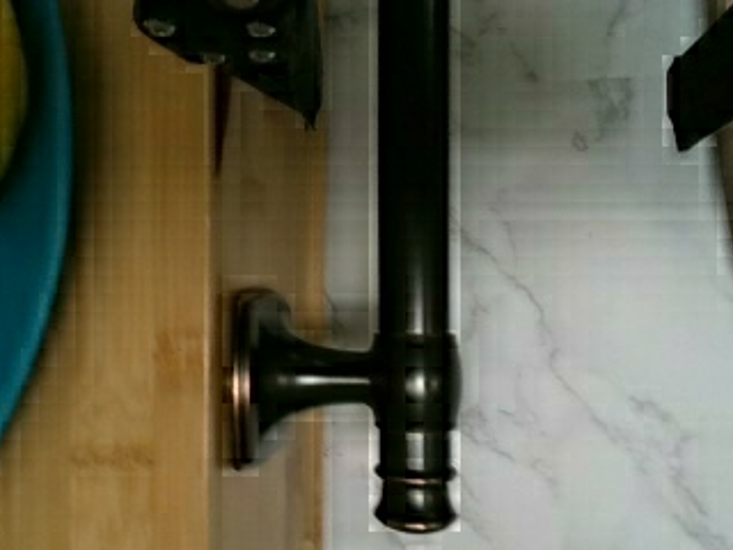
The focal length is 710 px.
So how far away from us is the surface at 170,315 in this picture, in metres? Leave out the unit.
0.174
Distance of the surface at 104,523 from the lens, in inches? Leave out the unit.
6.9
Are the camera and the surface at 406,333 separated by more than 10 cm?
yes
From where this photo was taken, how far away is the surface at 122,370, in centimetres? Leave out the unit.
17.6
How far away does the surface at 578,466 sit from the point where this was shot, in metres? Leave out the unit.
0.285
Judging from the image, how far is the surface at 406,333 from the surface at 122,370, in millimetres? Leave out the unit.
78
